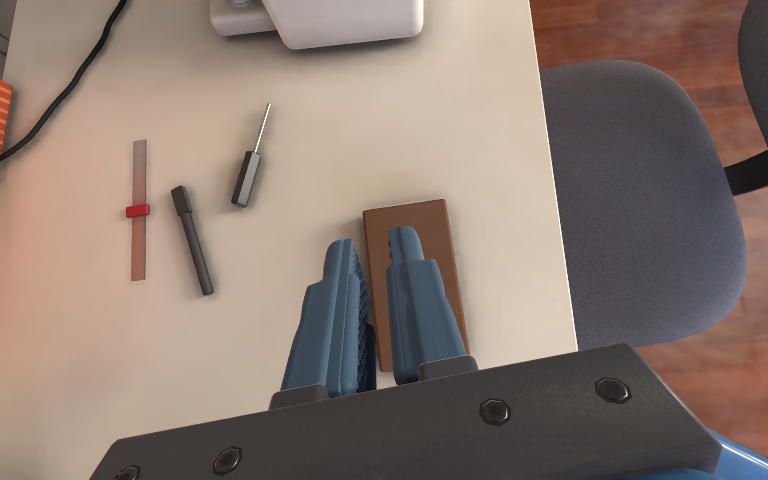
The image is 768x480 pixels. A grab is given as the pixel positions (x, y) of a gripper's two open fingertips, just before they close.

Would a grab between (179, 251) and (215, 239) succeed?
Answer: Yes

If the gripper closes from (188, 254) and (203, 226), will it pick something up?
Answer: No

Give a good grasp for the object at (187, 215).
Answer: [[181, 246], [210, 234]]

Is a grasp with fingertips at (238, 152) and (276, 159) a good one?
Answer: Yes

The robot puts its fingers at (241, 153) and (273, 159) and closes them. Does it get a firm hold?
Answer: Yes

